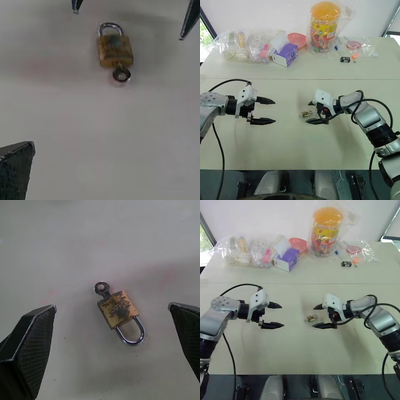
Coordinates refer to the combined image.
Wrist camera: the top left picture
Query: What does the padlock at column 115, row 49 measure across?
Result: Looks like 2.1 cm.
